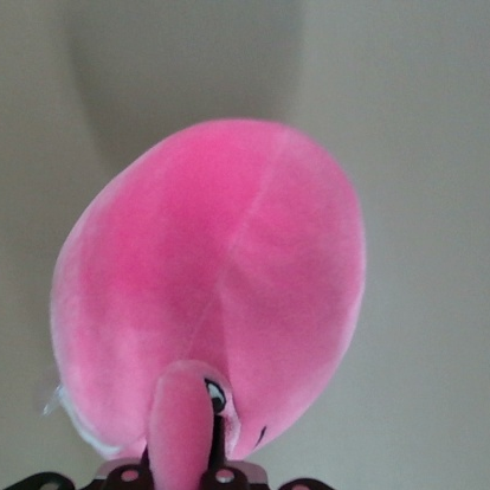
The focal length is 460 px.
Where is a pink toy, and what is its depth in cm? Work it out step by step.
Location: (210, 272)
Opposite edges: (95, 446), (318, 146)
Apparent size = sqrt((318 - 95)^2 + (446 - 146)^2) = 374 px
Actual size: about 14.0 cm
Distance from the camera = focal length * actual size / apparent size = 460 * 14.0 / 374 = 17.2 cm
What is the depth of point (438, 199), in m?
0.350
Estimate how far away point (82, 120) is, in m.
0.347
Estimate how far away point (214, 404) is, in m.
0.148
